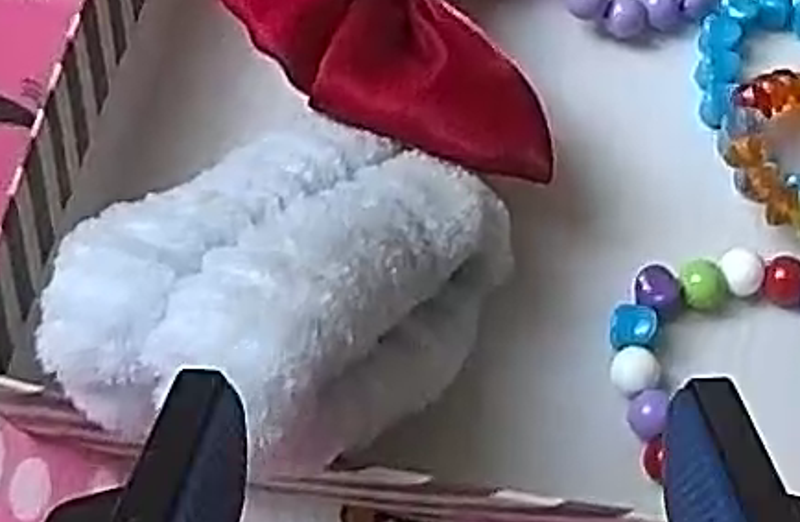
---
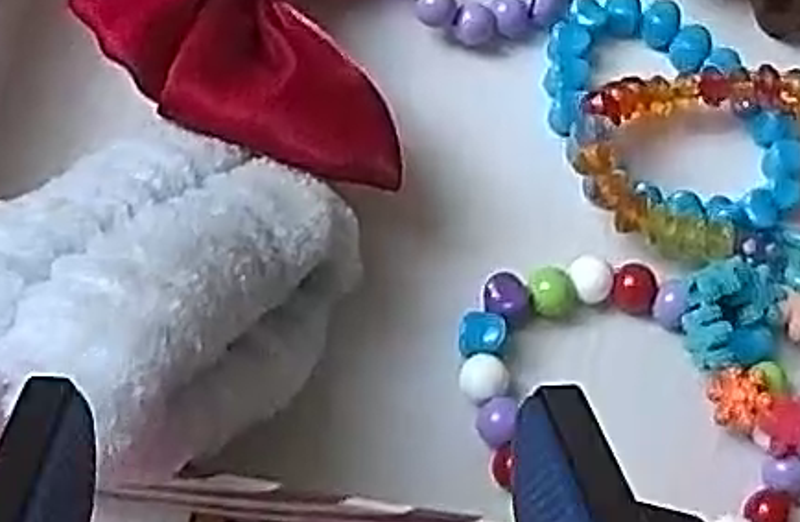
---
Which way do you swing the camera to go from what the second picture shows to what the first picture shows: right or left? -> Left
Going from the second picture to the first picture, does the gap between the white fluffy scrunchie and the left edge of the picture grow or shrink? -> Grow
